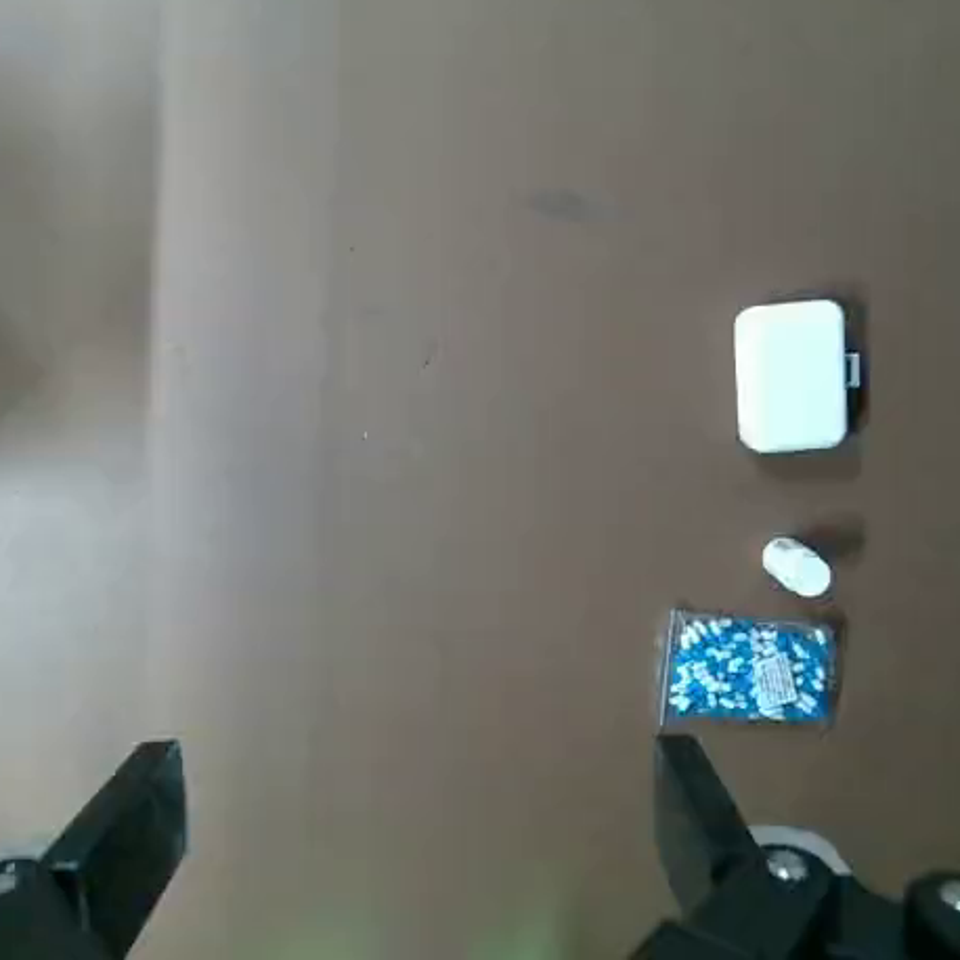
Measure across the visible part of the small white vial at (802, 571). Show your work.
True span ≈ 5.8 cm
Edge pixels: (766, 545), (827, 590)
Span in the image = √((827 − 766)² + (590 − 545)²) = 76 px
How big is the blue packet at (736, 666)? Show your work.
True span ≈ 13.5 cm
Edge pixels: (667, 666), (835, 666)
Span in the image = 835 − 667 = 168 px
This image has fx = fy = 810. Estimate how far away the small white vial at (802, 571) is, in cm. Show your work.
Depth = focal length × true span / span in the image = 810 × 5.8 / 76 = 61.8 cm
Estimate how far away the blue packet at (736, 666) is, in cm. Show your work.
Depth = focal length × true span / span in the image = 810 × 13.5 / 168 = 65.1 cm
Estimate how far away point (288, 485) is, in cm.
63.7
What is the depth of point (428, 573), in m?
0.646
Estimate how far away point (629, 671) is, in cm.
65.8
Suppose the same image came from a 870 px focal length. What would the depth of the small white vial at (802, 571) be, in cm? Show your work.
Depth = focal length × true span / span in the image = 870 × 5.8 / 76 = 66.4 cm
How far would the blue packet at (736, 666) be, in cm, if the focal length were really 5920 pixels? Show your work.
Depth = focal length × true span / span in the image = 5920 × 13.5 / 168 = 475.7 cm
